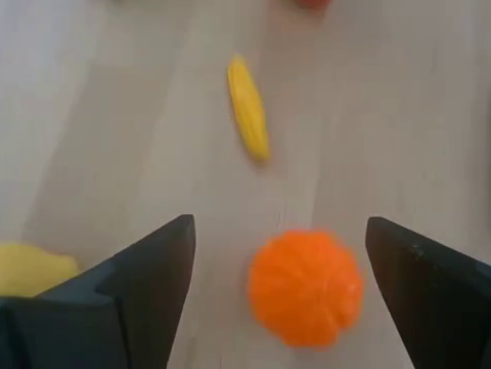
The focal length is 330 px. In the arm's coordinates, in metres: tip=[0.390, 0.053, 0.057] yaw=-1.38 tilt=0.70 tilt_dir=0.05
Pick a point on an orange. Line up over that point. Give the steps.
Orange: at (307, 287)
Where the gripper would land: (259, 254)
Offset right in the picture: about 0.019 m
Offset up in the picture: about -0.015 m
Picture right, in the arm's axes = (cos(yaw), sin(yaw)) = (cos(-1.38), sin(-1.38)) = (0.190, -0.982)
Picture up, in the arm's axes = (-sin(yaw), cos(yaw)) = (0.982, 0.190)
Move = offset right * picture right + offset up * picture up = 0.019 * (0.190, -0.982) + (-0.015) * (0.982, 0.190) = (-0.011, -0.022) m
New position = tip + move = (0.390, 0.053) + (-0.011, -0.022) = (0.379, 0.031) m
Length of the move = sqrt((-0.011)^2 + (-0.022)^2) = 0.025 m
Lined up before the move (within 0.02 m)? 0.025 >= 0.02, so no
